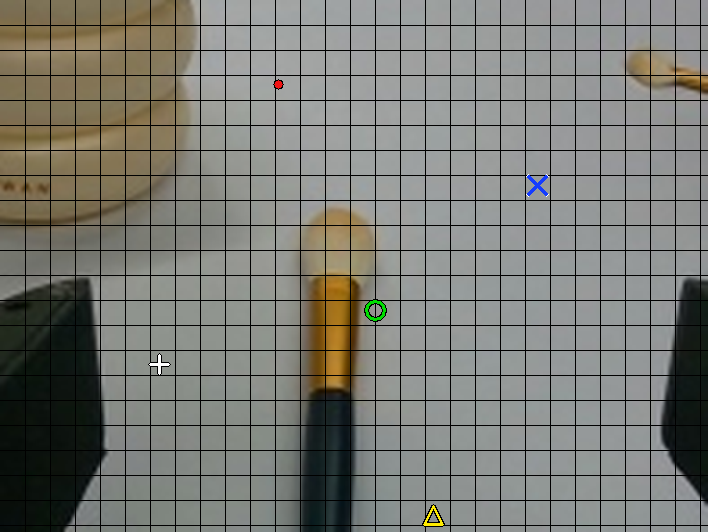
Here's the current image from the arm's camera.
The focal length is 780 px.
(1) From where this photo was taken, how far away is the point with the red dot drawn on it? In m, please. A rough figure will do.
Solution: Relative to the camera, the point with the red dot drawn on it sits at a depth of 0.35 meters.
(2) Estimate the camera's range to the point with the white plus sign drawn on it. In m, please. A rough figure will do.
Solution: In camera coordinates, the point with the white plus sign drawn on it has a depth of 0.22 meters.
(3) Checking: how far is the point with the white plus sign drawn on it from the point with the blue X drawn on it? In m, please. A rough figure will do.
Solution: Between the point with the white plus sign drawn on it and the point with the blue X drawn on it, the distance is 0.18 meters.
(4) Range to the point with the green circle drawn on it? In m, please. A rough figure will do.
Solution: From the viewpoint of this photo, the point with the green circle drawn on it is 0.25 meters away.
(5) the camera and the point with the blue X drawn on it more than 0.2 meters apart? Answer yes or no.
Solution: yes
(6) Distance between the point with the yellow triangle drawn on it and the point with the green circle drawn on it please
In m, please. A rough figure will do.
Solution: distance from the point with the yellow triangle drawn on it to the point with the green circle drawn on it is roughly 0.07 meters
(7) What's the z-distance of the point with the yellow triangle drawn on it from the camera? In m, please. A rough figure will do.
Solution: The point with the yellow triangle drawn on it appears at a camera distance of 0.20 meters.
